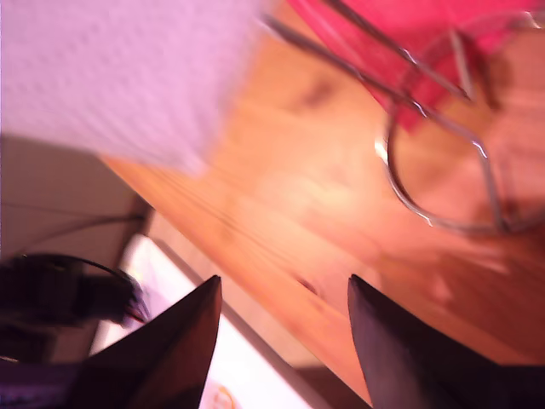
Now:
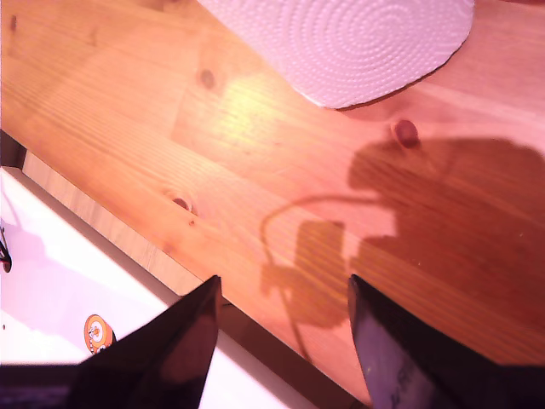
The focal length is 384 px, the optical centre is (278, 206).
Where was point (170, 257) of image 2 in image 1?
[296, 339]
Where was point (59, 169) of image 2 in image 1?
[200, 245]
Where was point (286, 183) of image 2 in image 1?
[417, 276]
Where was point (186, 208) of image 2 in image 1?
[315, 292]
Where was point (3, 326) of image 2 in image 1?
hidden
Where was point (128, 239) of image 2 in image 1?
[256, 315]
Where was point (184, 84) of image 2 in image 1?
[315, 178]
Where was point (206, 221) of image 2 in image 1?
[332, 305]
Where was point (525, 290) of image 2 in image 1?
out of view
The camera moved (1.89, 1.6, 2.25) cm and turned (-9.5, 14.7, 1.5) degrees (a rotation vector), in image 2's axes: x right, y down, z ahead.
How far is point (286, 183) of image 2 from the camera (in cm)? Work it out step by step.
In image 1: (417, 276)
Lens distortion: small
With the camera's turn undone = (417, 276) rotated by (9.5, -14.7, -1.5) degrees = (312, 207)
Parallax in x = 312 - 286 = 26 px
Pixels from centre = 312 - 278 = 34 px
Depth = (focal length * move right - pixels from centre * move ahead) / parallax = (384 * 1.89 - 34 * 2.25) / 26 = (725.76 - 76.5) / 26 = 649.26 / 26 = 25.0 cm
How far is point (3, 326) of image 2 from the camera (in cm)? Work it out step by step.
In image 1: hidden, so can't triangulate
Depth by eye ≈ 45.2 cm
